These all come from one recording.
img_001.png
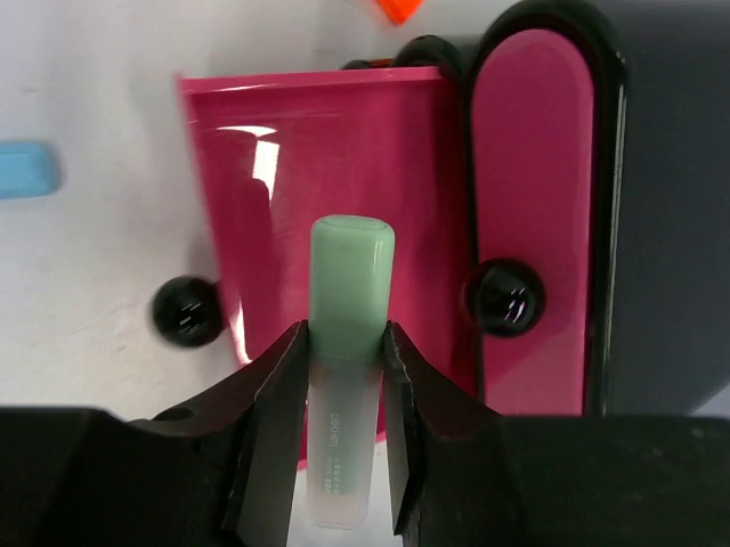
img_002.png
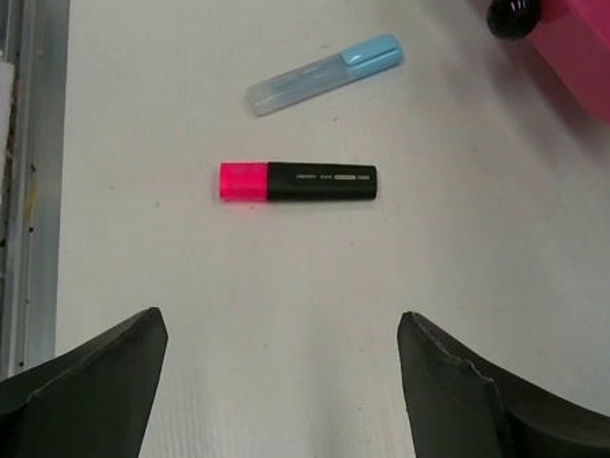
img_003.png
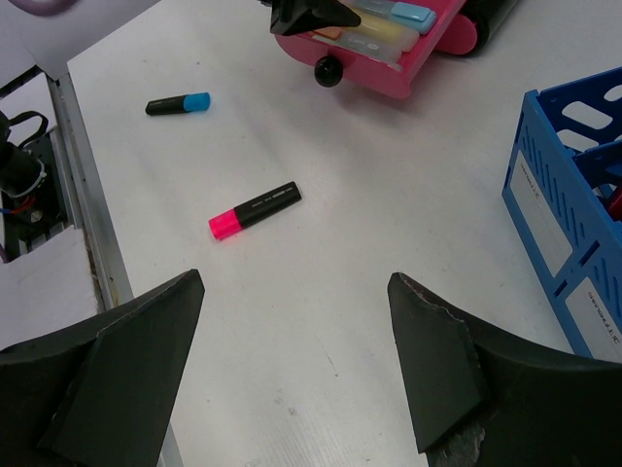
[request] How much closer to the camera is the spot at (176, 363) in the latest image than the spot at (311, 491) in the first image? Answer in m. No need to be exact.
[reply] 0.03
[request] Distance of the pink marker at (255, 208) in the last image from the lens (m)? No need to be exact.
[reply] 0.41
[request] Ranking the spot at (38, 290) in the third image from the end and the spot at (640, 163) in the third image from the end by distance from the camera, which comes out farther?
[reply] spot at (38, 290) in the third image from the end
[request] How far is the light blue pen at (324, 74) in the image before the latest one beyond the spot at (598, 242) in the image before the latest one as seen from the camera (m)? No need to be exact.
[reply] 0.05
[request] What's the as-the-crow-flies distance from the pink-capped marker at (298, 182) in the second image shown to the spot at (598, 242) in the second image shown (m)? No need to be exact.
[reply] 0.20
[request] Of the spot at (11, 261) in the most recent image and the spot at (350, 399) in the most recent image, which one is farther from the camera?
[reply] spot at (11, 261) in the most recent image
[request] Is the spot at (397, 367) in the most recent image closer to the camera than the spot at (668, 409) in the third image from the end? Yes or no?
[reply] no
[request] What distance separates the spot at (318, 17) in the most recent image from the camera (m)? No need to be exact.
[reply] 0.31
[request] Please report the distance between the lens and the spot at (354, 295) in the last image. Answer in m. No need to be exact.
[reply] 0.35
